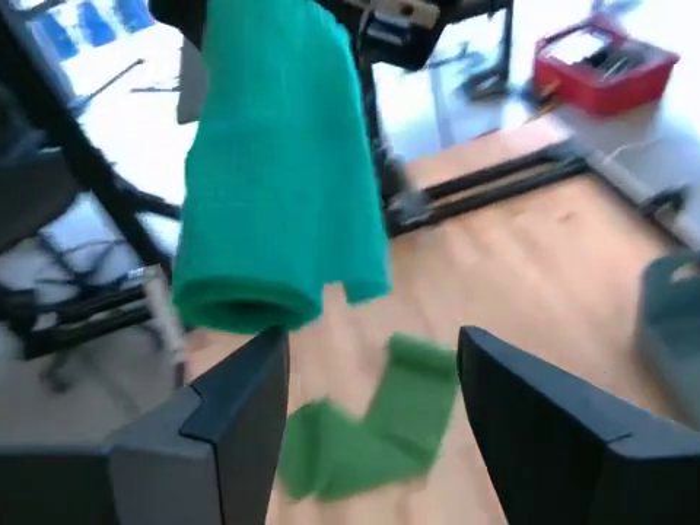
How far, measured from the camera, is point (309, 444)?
57.4 centimetres

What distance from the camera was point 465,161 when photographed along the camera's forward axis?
2.978ft

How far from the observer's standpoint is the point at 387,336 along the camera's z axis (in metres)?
0.67

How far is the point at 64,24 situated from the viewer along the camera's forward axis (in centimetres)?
277.3

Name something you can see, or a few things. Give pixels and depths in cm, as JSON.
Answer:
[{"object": "roll", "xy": [273, 174], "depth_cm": 11.1}]

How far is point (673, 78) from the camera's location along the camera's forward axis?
2181 millimetres

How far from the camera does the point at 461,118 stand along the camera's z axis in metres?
2.38

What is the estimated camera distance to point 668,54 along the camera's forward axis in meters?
2.15

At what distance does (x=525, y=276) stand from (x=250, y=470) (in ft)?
2.25

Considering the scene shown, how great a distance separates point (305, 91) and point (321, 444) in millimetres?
506

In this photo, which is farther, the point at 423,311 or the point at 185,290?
the point at 423,311

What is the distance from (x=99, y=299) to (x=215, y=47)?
0.78 metres

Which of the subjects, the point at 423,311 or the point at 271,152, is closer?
the point at 271,152

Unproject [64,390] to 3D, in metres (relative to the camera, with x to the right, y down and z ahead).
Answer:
(-1.027, 0.459, 1.642)

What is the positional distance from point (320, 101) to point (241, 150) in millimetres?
27

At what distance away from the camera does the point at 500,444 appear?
0.08 metres

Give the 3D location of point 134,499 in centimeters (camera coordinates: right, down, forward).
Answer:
(-1.9, 2.1, 4.0)
